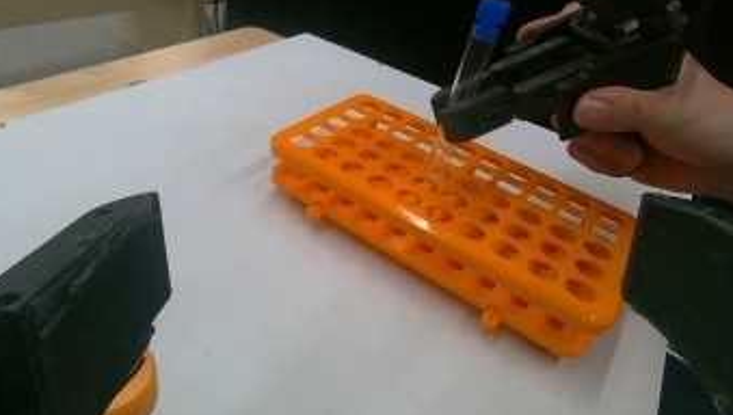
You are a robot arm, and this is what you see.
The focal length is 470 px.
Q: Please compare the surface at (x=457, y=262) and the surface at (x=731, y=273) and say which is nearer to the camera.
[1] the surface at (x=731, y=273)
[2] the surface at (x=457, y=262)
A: 1
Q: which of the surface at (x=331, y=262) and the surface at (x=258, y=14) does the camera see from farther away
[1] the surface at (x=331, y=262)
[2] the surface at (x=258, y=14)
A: 2
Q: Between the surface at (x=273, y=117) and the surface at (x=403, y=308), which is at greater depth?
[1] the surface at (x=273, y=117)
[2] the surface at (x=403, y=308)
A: 1
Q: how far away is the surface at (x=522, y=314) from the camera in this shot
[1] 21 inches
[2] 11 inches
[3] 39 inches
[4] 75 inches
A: 2
